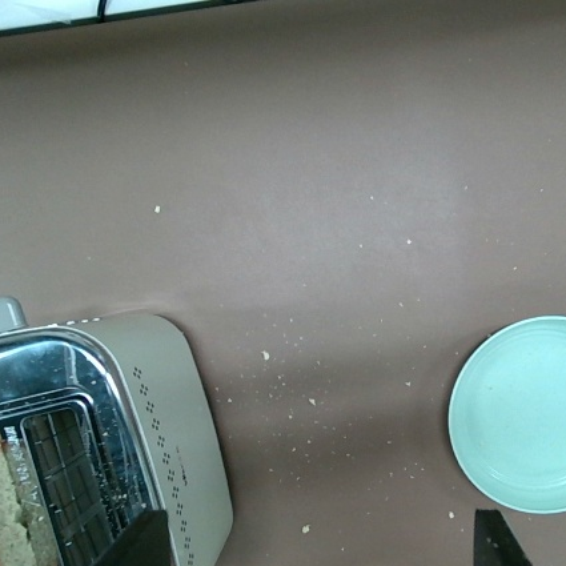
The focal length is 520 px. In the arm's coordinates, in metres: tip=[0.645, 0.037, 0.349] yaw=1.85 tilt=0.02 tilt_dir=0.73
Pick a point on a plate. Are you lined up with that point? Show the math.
Plate: at (548, 405)
Where the gripper would land: (343, 350)
Offset right in the image ≈ 0.207 m
Offset up in the image ≈ -0.061 m
Image right, in the arm's axes = (cos(yaw), sin(yaw)) = (cos(1.85), sin(1.85)) = (-0.276, 0.961)
Image up, in the arm's axes = (-sin(yaw), cos(yaw)) = (-0.961, -0.276)
Move = offset right * image right + offset up * image up = 0.207 * (-0.276, 0.961) + (-0.061) * (-0.961, -0.276) = (0.001, 0.216) m
Target = tip + move = (0.645, 0.037) + (0.001, 0.216) = (0.646, 0.253) m
Length of the move = sqrt(0.001^2 + 0.216^2) = 0.216 m
Lined up (within 0.02 m)? 0.216 >= 0.02, so no
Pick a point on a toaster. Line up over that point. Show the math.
Toaster: at (101, 396)
Where the gripper would land: (343, 350)
Offset right in the image ≈ -0.154 m
Offset up in the image ≈ 0.001 m
Image right, in the arm's axes = (cos(yaw), sin(yaw)) = (cos(1.85), sin(1.85)) = (-0.276, 0.961)
Image up, in the arm's axes = (-sin(yaw), cos(yaw)) = (-0.961, -0.276)
Move = offset right * image right + offset up * image up = -0.154 * (-0.276, 0.961) + 0.001 * (-0.961, -0.276) = (0.042, -0.148) m
Target = tip + move = (0.645, 0.037) + (0.042, -0.148) = (0.687, -0.111) m
Length of the move = sqrt(0.042^2 + (-0.148)^2) = 0.154 m
Lined up to begin with (within 0.02 m)? 0.154 >= 0.02, so no
